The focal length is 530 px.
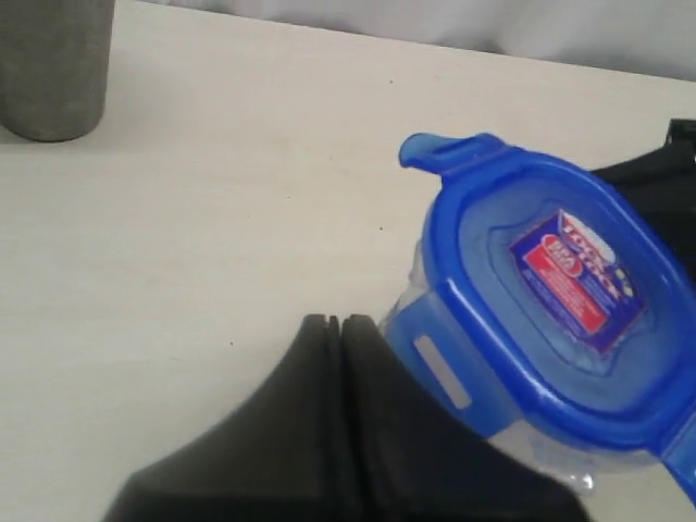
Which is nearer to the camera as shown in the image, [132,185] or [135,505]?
[135,505]

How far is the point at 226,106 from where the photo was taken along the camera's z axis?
38.5 cm

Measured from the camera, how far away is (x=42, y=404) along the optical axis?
24.6 centimetres

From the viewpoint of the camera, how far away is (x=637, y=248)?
162 millimetres

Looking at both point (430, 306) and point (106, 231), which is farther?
point (106, 231)

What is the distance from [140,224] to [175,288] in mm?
46

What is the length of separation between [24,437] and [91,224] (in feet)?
0.378

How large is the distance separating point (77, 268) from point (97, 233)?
24mm

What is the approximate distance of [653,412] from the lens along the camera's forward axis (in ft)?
0.430

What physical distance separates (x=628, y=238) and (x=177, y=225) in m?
0.242

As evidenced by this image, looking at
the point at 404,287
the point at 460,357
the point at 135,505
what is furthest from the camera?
the point at 404,287

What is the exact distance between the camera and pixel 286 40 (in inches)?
17.67

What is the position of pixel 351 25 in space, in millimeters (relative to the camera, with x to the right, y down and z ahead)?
(5, -188, 479)

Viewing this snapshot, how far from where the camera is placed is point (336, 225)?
35.7cm

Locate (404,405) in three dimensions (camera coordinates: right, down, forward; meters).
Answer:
(0.009, 0.025, 0.080)

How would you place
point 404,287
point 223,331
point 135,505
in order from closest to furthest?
1. point 135,505
2. point 223,331
3. point 404,287

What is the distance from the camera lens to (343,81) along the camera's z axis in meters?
0.442

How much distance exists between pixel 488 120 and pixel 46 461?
0.408 m

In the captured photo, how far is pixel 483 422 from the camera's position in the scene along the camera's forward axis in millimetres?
123

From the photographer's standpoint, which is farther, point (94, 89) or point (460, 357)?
point (94, 89)

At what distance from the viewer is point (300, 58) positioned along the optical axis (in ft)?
1.449

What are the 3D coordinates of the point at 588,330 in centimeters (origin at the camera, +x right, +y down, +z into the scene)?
(6.2, 2.4, 13.7)

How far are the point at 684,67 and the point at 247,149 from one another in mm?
581
